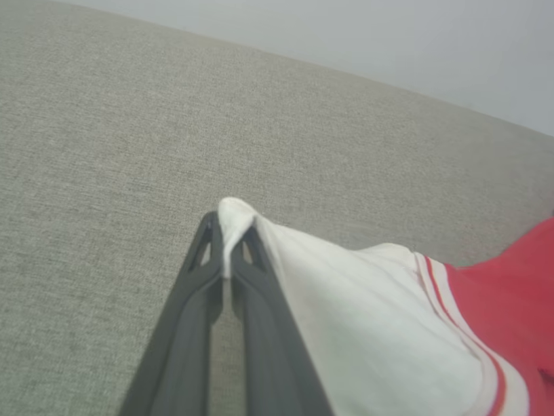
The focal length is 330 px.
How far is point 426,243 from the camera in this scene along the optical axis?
22.8 cm

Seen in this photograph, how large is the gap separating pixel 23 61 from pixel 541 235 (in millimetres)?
431

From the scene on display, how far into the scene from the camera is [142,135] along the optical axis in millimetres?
215

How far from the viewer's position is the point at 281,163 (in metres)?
0.238

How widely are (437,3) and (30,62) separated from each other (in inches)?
23.41

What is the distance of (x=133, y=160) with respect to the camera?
19.7cm

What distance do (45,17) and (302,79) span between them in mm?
278

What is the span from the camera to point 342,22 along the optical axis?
56.2 centimetres

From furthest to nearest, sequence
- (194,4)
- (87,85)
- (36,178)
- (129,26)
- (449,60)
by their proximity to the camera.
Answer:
(449,60)
(194,4)
(129,26)
(87,85)
(36,178)

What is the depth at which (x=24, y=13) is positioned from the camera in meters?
0.302

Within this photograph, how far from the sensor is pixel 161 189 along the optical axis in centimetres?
19.0

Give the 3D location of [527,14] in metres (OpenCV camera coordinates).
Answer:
(0.417, -0.323, 0.564)

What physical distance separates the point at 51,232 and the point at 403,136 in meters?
0.297

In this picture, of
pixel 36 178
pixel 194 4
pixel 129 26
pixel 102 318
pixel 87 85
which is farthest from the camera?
pixel 194 4

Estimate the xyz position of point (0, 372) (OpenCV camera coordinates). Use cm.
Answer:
(-10.7, 6.5, 11.6)

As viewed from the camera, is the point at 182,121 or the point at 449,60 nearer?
the point at 182,121

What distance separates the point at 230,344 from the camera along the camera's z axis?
5.86 inches

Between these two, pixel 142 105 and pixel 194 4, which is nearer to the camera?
pixel 142 105

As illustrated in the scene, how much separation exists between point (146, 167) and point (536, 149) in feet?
1.430

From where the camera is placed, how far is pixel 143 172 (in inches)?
7.64

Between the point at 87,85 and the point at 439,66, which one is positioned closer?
the point at 87,85

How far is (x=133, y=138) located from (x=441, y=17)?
0.579 metres

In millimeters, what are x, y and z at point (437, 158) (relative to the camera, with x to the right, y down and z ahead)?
(143, -45, 309)
